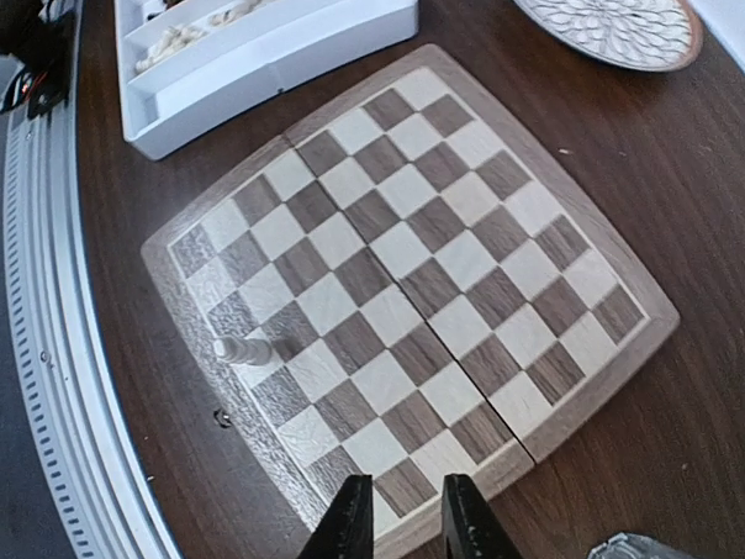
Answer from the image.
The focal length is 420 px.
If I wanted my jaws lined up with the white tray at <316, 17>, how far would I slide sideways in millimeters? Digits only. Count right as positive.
-84
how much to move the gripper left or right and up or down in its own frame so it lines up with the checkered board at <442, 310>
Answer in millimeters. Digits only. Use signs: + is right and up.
(+23, -38)
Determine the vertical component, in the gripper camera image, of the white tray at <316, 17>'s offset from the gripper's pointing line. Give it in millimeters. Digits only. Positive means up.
+170
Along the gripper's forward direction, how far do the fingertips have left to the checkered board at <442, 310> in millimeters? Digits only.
163
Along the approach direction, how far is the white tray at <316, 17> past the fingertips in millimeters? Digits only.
354
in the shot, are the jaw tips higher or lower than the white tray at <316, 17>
lower
